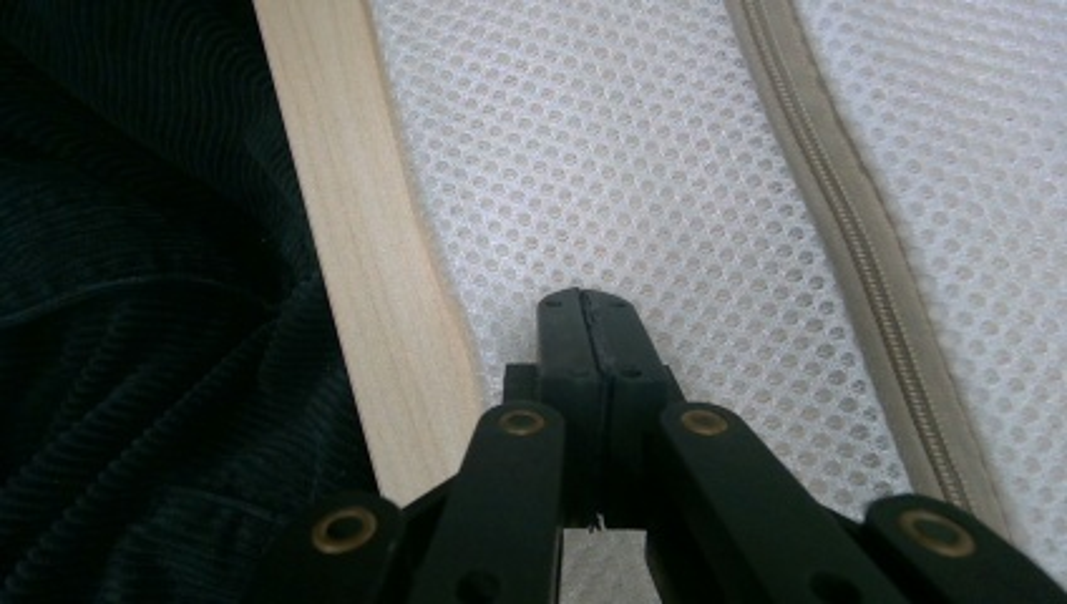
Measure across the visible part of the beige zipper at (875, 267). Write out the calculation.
Real span ≈ 1.3 cm
Edges: (838, 282), (903, 257)
Span in the image = sqrt((903 - 838)^2 + (282 - 257)^2) = 70 px
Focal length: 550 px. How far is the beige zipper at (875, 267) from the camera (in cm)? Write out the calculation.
Depth = focal length * real span / span in the image = 550 * 1.3 / 70 = 10.2 cm
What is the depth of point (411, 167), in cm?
12.3
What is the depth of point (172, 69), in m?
0.155
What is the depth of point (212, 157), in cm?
16.3
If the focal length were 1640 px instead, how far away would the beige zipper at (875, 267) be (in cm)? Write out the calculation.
Depth = focal length * real span / span in the image = 1640 * 1.3 / 70 = 30.5 cm
